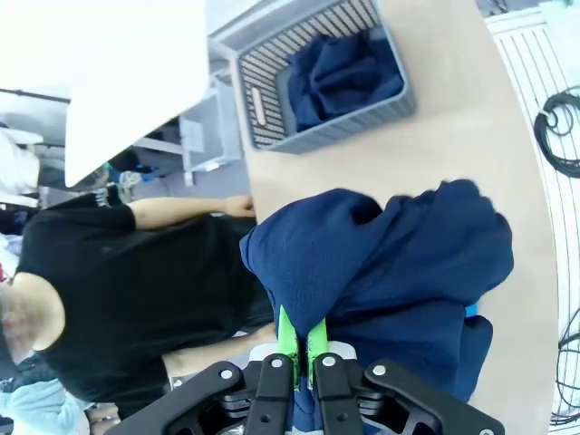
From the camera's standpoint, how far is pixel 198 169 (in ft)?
6.550

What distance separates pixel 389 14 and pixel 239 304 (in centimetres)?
75.2

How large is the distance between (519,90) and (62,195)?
405.5 centimetres

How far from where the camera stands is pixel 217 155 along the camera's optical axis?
2028 mm

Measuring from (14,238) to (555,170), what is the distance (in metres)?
2.616

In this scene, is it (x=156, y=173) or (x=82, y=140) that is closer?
(x=82, y=140)

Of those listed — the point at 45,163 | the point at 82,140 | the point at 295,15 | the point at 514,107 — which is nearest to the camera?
the point at 514,107

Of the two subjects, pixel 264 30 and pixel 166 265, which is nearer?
pixel 166 265

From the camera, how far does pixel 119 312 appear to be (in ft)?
1.847

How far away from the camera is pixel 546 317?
1.405 ft

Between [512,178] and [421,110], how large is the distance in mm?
203

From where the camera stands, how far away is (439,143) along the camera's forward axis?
1.741ft

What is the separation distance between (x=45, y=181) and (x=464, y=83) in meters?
3.582

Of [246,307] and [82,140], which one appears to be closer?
[246,307]

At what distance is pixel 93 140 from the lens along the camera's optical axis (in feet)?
4.147

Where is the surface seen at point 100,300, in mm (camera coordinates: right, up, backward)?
(-362, -155, -538)

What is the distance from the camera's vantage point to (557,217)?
519 mm

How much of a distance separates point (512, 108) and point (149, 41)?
1163 mm

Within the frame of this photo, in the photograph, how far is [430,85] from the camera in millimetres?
529

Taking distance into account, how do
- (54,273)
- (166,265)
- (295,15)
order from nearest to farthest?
1. (54,273)
2. (166,265)
3. (295,15)

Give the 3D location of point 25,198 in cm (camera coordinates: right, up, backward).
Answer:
(-247.1, 18.4, -234.5)

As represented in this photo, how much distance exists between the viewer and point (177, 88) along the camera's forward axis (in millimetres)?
915

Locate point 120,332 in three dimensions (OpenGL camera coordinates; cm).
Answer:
(-33.1, -22.1, -55.5)
